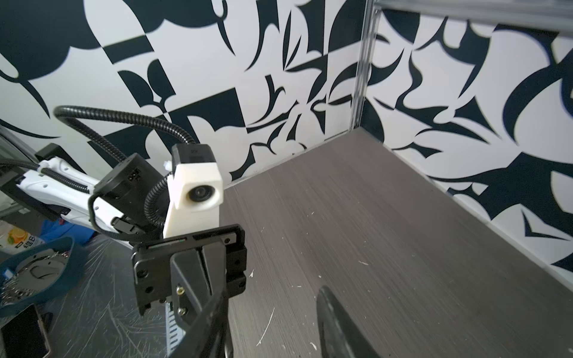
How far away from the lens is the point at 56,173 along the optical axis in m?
0.311

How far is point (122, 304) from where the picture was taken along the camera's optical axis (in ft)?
1.759

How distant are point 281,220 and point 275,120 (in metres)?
0.344

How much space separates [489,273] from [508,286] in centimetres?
3.4

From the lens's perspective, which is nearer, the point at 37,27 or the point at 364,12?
the point at 37,27

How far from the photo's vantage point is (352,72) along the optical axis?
0.746 metres

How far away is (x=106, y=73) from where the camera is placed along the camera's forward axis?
1.544ft

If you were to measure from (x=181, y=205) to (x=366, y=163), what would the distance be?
2.306 ft

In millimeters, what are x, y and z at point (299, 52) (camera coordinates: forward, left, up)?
(624, -81, 374)

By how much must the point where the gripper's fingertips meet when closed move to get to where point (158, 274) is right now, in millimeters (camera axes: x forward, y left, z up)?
(73, 95, -22)

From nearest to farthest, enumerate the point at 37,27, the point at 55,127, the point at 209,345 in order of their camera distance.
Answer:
the point at 209,345, the point at 37,27, the point at 55,127

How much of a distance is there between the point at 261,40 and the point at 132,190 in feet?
1.737

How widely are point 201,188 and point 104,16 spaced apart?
509 millimetres

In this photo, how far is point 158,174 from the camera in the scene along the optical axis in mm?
235

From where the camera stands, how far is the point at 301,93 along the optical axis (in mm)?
715

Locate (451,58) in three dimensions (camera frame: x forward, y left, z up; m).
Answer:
(0.495, -0.442, 0.284)

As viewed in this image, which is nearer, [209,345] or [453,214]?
[209,345]

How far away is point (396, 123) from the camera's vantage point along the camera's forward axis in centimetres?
70.7

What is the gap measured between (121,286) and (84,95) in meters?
0.482

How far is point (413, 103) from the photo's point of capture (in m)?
0.624

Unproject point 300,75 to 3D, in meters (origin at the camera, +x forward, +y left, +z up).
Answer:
(0.673, -0.092, 0.332)

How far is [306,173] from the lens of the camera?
2.407 ft

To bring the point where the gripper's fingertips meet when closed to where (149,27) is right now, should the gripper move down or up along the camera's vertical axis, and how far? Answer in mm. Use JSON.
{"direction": "up", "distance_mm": 375}

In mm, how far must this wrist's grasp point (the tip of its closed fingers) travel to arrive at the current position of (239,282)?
133

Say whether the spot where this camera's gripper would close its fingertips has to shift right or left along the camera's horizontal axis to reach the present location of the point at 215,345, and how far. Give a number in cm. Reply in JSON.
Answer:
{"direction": "left", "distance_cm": 2.0}

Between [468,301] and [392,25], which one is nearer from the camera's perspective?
[468,301]

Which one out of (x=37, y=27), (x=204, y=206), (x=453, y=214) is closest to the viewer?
(x=204, y=206)
